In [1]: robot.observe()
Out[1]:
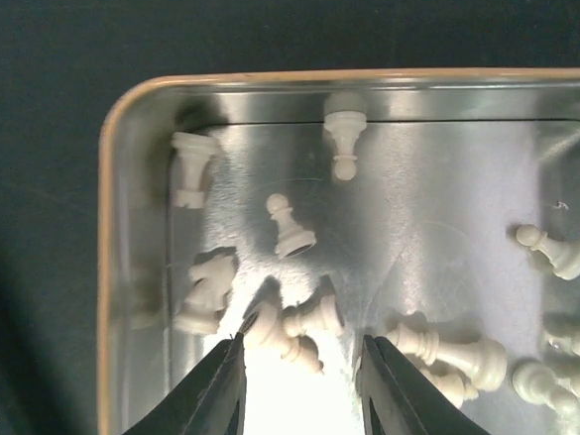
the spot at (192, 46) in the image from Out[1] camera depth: 0.163 m
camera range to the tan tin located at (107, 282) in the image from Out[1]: 0.108 m
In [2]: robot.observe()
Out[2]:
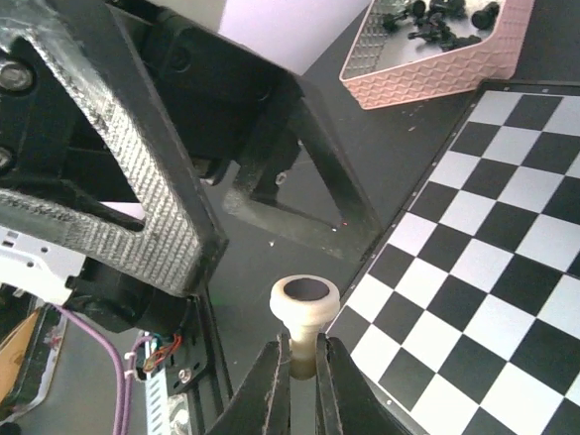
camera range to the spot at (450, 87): 0.377 m
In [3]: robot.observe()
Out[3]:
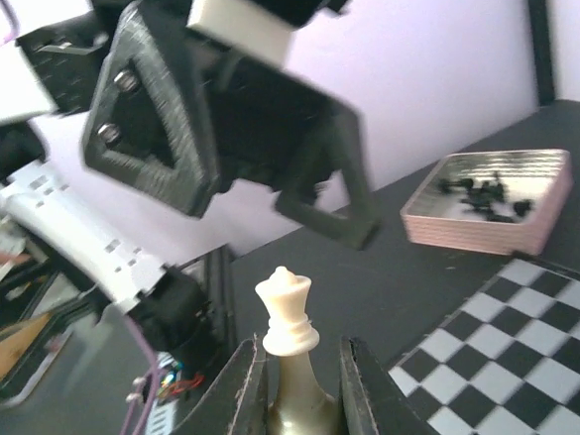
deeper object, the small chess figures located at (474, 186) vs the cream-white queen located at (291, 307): The small chess figures
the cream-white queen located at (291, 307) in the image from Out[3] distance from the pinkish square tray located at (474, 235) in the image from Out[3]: 0.466 m
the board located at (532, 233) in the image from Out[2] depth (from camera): 0.254 m
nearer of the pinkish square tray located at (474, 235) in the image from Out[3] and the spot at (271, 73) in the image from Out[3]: The spot at (271, 73) in the image from Out[3]
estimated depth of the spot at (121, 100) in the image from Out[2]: 0.075 m
